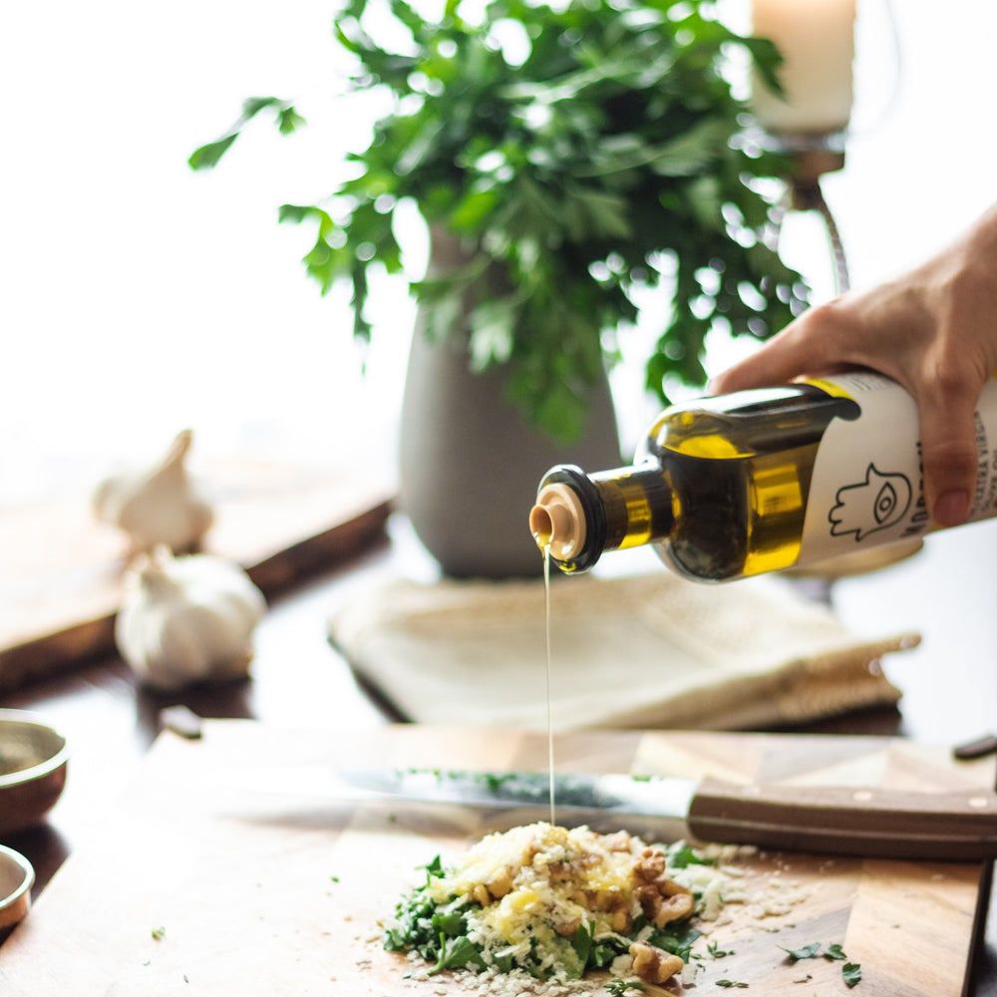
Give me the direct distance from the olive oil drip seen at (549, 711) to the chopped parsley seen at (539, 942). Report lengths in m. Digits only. 0.106
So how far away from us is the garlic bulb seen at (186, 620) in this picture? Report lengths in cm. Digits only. 77.3
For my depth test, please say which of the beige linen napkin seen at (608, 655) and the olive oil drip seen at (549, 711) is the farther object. beige linen napkin
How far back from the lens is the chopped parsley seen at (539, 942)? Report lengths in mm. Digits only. 577
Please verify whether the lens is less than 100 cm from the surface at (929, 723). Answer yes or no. yes
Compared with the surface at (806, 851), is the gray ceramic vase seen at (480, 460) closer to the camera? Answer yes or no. no
